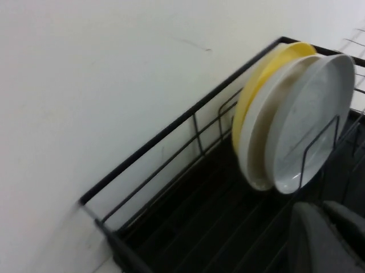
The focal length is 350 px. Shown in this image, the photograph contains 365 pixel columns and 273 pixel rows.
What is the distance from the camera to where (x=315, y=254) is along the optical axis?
8.2 centimetres

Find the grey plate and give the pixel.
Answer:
(311, 125)

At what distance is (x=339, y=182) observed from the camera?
499 millimetres

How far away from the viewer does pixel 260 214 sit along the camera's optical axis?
49.9cm

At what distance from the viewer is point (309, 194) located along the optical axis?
0.502m

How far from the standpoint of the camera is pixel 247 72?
21.62 inches

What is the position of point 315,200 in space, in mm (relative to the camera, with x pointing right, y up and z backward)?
(186, -85, -493)

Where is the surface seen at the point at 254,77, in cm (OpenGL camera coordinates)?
(8.8, 7.8, -43.2)

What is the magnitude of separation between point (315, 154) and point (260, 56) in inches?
6.90

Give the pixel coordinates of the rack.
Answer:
[171, 210]

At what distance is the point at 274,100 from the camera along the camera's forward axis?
42.1cm

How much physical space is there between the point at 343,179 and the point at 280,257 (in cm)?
15.2

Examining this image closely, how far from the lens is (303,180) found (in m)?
0.498

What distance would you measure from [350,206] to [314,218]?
418 millimetres

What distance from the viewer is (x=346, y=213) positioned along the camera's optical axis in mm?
104
